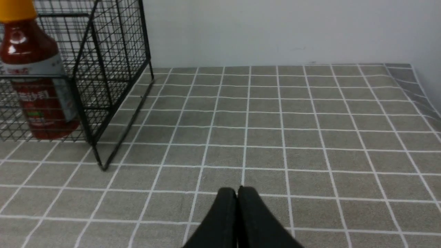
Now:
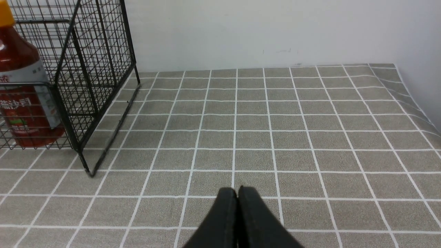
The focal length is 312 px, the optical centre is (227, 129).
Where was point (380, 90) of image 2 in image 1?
[395, 90]
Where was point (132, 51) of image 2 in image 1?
[148, 47]
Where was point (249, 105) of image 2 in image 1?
[261, 103]
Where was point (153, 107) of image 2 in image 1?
[166, 103]
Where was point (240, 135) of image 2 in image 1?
[252, 132]
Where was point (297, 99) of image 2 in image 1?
[310, 98]
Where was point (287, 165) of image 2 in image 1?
[298, 163]
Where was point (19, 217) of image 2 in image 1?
[34, 207]
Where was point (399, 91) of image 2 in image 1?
[415, 92]
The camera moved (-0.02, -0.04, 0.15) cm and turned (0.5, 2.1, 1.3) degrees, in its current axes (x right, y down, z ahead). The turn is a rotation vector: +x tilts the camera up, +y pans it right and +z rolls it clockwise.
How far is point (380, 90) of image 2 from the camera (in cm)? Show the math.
Same point in image 1: (395, 90)
Lens distortion: small
With the camera's turn undone = (395, 90) rotated by (-0.5, -2.1, -1.3) degrees = (379, 90)
Disparity in x = 379 - 380 = -1 px, too small to triangulate
Depth: about 50.1 cm
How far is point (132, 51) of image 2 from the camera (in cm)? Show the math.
Same point in image 1: (148, 47)
Lens distortion: small
With the camera's turn undone = (148, 47) rotated by (-0.5, -2.1, -1.3) degrees = (134, 51)
Disparity in x = 134 - 132 = 2 px, too small to triangulate
Depth: about 50.6 cm
